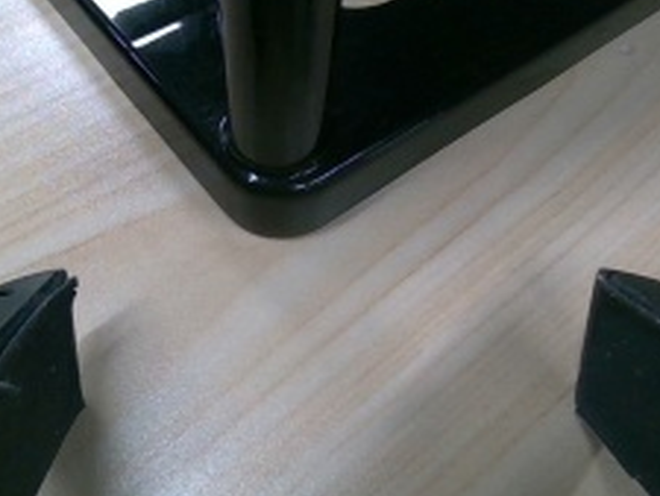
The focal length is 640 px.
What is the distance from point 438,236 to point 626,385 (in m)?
0.044

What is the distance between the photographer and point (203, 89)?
11.5 centimetres

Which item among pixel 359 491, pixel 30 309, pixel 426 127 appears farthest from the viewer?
pixel 426 127

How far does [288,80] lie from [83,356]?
2.17 inches

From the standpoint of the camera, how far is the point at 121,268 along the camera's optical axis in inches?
4.33

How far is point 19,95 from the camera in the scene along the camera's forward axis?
127 mm

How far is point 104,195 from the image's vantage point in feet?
0.384

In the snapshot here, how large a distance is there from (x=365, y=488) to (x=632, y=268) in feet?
0.208

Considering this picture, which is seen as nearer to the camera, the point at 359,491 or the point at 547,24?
the point at 359,491

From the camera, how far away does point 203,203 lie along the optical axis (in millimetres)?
118

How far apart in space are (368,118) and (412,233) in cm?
2.2

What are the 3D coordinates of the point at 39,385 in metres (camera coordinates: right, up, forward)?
(-0.036, -0.017, 0.074)

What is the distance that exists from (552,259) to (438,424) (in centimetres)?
3.8

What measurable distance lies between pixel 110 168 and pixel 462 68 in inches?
2.74

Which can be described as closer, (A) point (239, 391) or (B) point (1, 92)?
(A) point (239, 391)

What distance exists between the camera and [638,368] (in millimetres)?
81

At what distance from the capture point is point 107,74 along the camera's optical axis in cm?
13.2

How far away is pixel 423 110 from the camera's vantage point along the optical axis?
0.118 meters

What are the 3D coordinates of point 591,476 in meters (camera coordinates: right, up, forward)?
(0.040, -0.035, 0.100)

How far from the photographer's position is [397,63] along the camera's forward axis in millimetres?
122

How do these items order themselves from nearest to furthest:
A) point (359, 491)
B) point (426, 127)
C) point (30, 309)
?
point (30, 309) < point (359, 491) < point (426, 127)

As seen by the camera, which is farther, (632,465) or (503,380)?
(503,380)

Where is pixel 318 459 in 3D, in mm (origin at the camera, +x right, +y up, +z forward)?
(-2, -32, 97)
